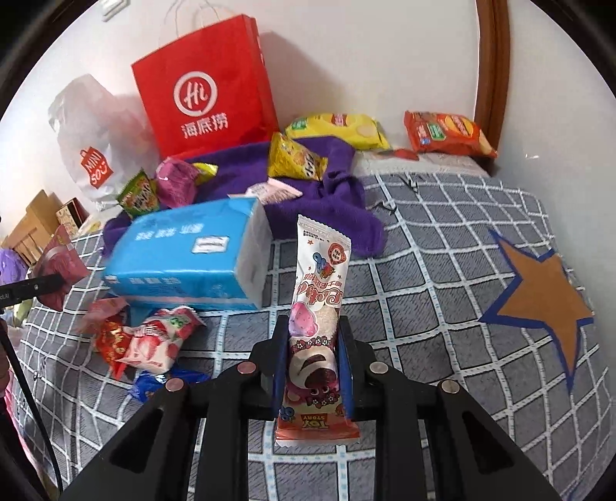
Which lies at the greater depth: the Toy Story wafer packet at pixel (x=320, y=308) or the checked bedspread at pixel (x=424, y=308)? the checked bedspread
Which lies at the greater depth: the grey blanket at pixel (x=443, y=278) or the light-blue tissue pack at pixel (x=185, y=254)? the grey blanket
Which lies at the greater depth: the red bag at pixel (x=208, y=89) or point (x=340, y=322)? the red bag at pixel (x=208, y=89)
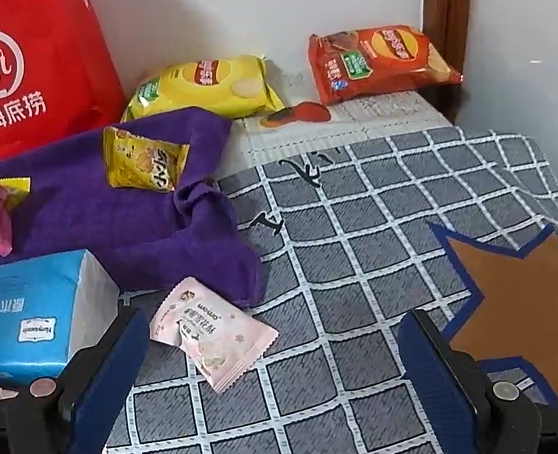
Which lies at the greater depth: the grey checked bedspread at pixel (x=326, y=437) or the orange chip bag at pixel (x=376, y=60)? the orange chip bag
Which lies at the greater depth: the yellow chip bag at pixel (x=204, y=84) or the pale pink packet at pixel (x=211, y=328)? the yellow chip bag
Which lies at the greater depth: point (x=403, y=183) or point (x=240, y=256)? point (x=403, y=183)
